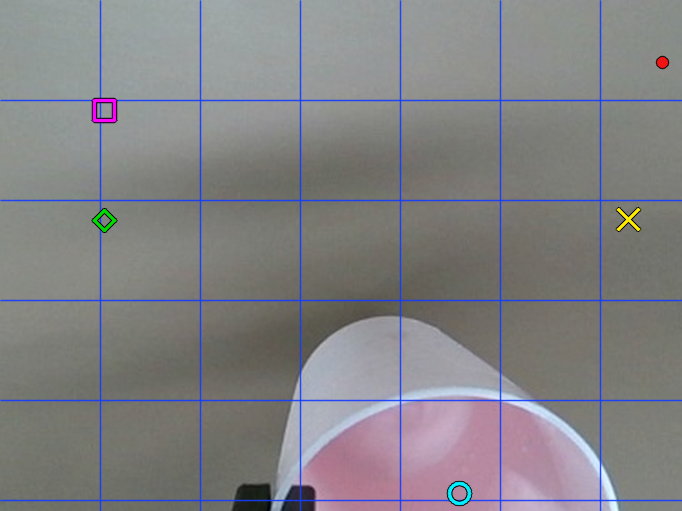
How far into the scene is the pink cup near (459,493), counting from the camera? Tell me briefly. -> 228 millimeters from the camera.
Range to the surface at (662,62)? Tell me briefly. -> About 321 millimeters.
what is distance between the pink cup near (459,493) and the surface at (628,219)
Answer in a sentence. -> The distance is about 176 millimeters.
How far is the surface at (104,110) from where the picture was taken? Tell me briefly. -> 303 millimeters.
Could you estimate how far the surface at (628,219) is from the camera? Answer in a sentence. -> It's about 340 millimeters away.
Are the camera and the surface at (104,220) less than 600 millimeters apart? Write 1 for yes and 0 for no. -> 1
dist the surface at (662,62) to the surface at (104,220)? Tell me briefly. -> About 262 millimeters apart.
